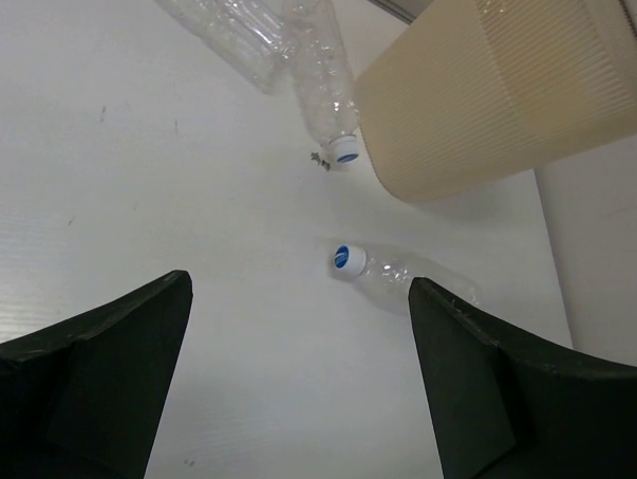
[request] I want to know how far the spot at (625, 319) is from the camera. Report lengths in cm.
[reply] 70.1 cm
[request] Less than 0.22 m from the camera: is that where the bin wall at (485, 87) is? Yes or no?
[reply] no
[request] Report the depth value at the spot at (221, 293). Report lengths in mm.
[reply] 378 mm
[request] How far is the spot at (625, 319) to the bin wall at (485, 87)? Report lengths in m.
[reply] 0.545 m
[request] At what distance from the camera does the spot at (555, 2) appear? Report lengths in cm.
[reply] 33.8 cm
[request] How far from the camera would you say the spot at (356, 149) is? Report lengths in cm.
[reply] 47.4 cm
